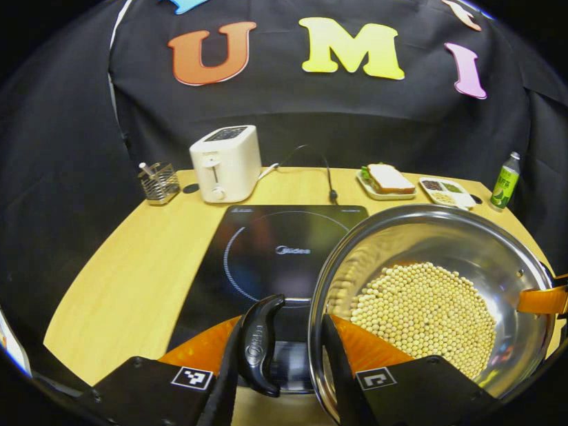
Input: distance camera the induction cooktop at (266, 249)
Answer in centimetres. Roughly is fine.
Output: 33
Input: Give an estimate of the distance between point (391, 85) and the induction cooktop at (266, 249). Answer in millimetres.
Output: 736
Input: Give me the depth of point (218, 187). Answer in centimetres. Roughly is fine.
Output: 49
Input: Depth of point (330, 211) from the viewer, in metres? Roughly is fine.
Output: 0.41
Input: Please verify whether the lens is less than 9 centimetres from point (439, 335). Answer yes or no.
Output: No
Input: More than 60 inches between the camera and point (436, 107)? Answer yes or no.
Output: No
